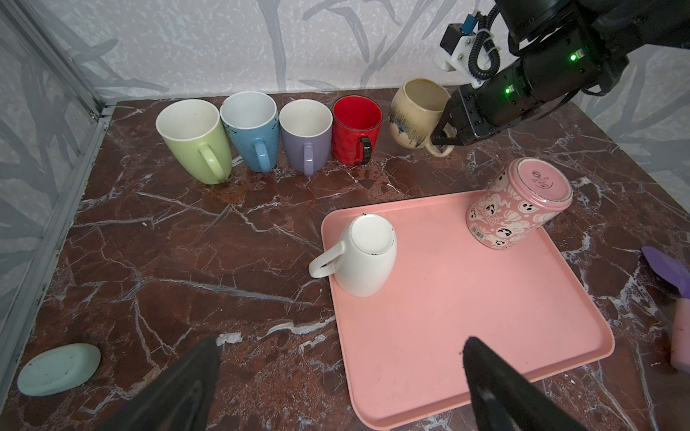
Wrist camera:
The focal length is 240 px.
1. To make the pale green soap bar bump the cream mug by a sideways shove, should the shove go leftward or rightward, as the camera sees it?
Rightward
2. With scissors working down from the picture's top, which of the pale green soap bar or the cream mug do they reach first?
The cream mug
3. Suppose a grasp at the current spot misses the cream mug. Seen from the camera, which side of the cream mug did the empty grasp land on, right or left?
Left
